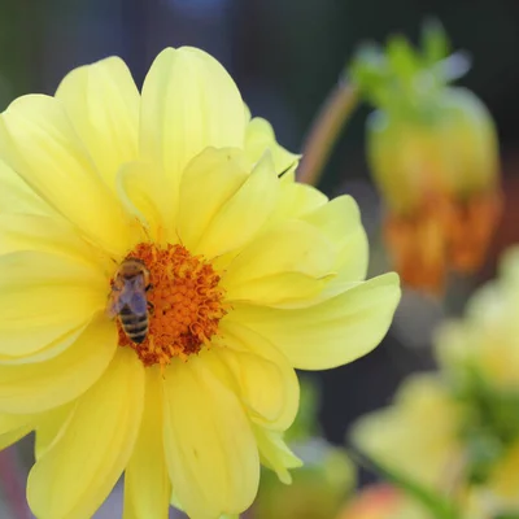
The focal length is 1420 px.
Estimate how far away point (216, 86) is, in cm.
20.7
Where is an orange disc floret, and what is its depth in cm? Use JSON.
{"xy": [177, 304], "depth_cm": 21.8}
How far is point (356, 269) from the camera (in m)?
0.218
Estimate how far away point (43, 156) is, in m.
0.204
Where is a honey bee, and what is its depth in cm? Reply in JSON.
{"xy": [131, 299], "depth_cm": 20.7}
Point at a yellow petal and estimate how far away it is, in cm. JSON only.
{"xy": [13, 301], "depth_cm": 20.2}
